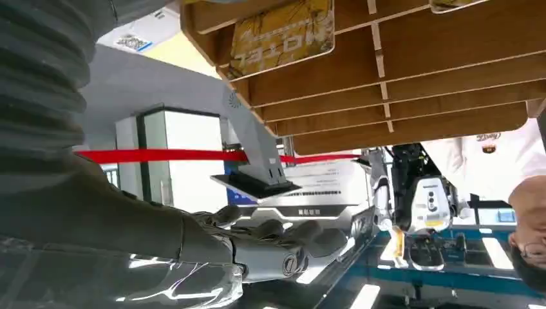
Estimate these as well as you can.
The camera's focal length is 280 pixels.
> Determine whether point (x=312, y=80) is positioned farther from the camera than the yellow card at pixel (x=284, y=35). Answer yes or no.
Yes
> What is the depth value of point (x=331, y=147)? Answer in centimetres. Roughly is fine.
Roughly 28 centimetres from the viewpoint.
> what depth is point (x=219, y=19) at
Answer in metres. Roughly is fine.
It's about 0.16 metres away.
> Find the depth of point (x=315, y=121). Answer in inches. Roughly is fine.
About 10 inches.
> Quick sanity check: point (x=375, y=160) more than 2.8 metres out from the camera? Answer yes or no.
No
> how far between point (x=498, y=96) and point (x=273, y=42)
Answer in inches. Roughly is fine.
~7 inches
